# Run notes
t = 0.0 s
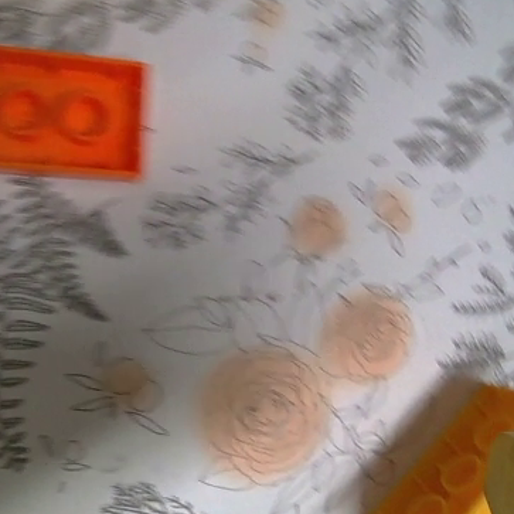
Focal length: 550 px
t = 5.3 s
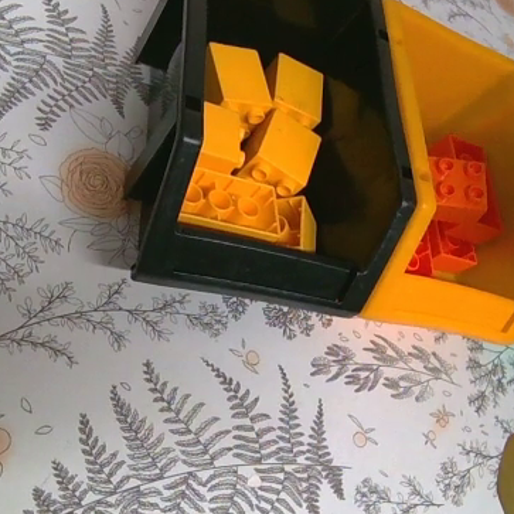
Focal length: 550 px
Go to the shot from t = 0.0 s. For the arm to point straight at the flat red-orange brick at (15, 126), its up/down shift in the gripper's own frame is 41 mm up.
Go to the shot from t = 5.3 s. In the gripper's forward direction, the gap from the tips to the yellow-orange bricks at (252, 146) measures 225 mm.
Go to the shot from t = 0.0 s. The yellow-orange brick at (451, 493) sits 96 mm from the gripper's fingertips.
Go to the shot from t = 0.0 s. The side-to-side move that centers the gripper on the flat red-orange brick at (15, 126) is 54 mm left.
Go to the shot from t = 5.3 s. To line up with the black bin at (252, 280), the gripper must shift right.
